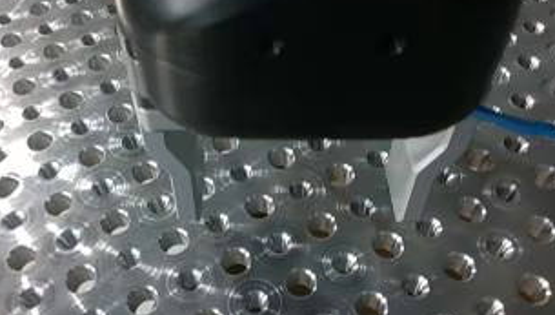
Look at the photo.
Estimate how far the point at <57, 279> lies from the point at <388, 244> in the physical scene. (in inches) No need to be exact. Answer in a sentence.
The direct distance between the point at <388, 244> and the point at <57, 279> works out to 4 inches.
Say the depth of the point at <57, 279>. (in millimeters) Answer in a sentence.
The z-distance from the camera to the point at <57, 279> is 157 millimeters.
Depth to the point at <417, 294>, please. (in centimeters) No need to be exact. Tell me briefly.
The point at <417, 294> sits 16 centimeters from the camera.
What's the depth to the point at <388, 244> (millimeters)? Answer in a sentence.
Along the camera's viewing axis, the point at <388, 244> is 167 millimeters out.
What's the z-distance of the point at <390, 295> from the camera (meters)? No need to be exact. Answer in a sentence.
The estimated depth of the point at <390, 295> from the camera is 0.15 meters.
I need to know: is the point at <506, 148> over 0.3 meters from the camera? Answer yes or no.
no
